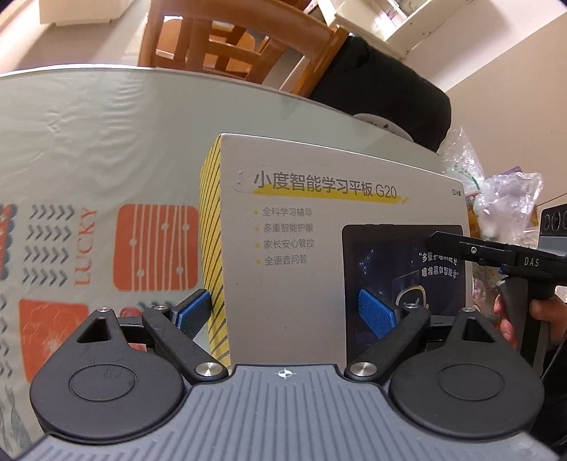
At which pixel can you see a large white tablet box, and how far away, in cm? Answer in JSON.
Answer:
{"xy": [305, 227], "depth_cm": 13.9}

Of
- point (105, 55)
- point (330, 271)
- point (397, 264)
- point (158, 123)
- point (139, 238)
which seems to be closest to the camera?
point (330, 271)

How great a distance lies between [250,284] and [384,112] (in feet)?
2.06

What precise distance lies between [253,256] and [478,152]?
3.033 feet

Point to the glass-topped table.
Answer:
(89, 142)

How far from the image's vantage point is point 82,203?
0.775ft

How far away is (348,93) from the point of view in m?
0.54

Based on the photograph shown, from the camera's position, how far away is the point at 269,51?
0.47 m

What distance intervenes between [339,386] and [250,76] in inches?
23.97

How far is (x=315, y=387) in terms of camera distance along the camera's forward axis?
54mm

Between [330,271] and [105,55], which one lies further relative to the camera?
[105,55]

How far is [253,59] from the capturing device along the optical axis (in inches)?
19.25

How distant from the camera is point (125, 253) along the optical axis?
250 millimetres

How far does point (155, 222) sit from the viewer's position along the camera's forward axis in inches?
10.85

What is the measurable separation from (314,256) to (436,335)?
2.91 inches

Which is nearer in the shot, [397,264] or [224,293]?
[224,293]

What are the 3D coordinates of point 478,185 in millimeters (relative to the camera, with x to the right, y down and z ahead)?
(428, -94, 469)

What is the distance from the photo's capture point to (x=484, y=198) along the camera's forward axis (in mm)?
437

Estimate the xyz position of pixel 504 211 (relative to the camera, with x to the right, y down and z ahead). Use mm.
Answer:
(442, -34, 400)
